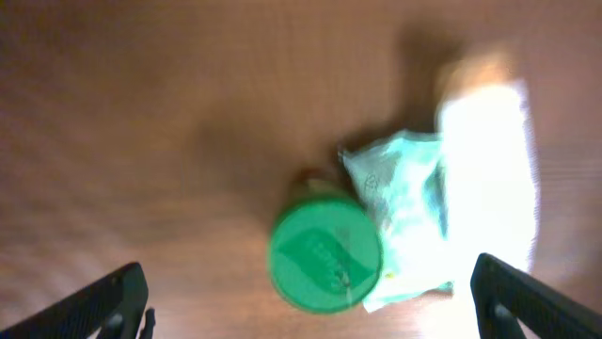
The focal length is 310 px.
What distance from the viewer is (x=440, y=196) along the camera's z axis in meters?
0.241

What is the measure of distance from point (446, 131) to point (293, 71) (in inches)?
5.30

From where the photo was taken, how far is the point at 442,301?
11.17 inches

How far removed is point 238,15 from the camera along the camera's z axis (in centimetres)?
25.5

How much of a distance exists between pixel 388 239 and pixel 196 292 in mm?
174

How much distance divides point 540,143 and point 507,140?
82mm

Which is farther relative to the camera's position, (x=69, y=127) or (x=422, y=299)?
(x=422, y=299)

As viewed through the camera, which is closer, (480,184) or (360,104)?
(480,184)

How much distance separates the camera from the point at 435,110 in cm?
27.0

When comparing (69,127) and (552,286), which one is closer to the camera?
(69,127)

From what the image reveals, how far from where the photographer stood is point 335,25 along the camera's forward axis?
0.854 ft

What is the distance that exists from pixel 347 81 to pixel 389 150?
7.0 cm

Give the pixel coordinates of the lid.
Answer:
[325, 254]

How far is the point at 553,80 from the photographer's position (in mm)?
273

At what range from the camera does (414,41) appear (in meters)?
0.265

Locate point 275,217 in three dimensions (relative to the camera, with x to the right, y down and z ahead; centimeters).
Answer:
(-2.4, 4.2, 26.9)

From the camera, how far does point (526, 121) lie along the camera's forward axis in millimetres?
275

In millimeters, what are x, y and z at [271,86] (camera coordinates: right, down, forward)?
(-27, -72, 261)
